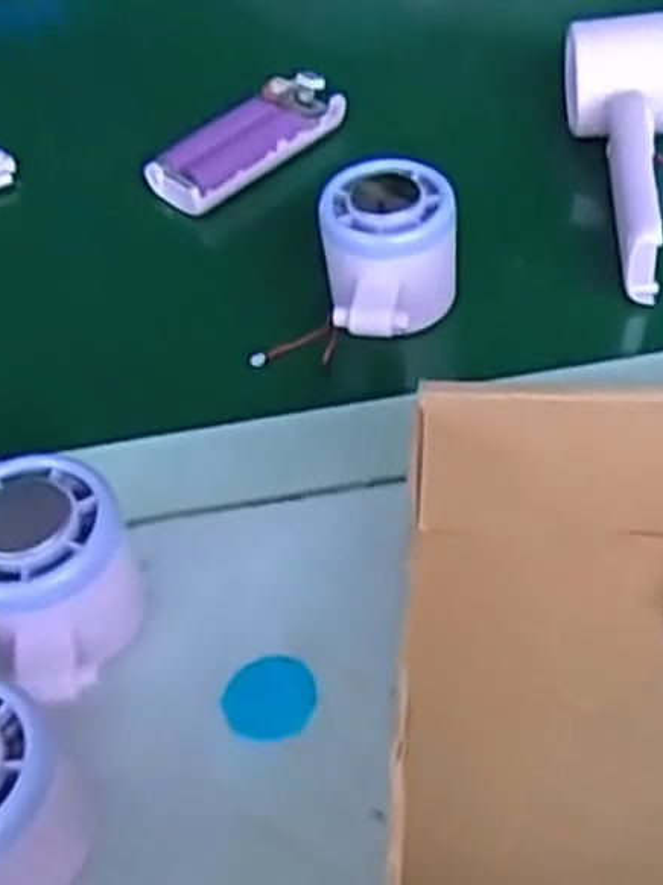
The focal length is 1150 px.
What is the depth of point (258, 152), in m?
0.566
